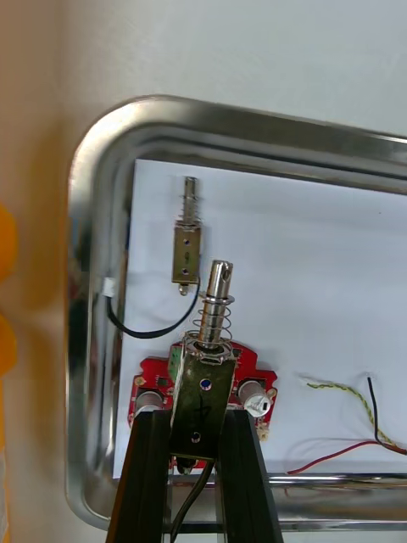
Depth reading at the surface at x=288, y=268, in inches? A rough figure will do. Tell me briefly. 7 inches from the camera.
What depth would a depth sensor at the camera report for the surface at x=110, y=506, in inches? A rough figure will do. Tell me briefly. Roughly 8 inches from the viewpoint.
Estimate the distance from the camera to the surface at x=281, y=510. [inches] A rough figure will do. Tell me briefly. Depth: 9 inches.
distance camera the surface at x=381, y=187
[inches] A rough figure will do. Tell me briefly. 7 inches from the camera.
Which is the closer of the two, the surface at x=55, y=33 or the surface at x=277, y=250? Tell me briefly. Looks like the surface at x=55, y=33.
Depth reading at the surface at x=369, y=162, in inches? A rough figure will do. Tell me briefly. Depth: 6 inches.
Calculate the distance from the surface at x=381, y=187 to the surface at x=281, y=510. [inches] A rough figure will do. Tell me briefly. They're about 9 inches apart.
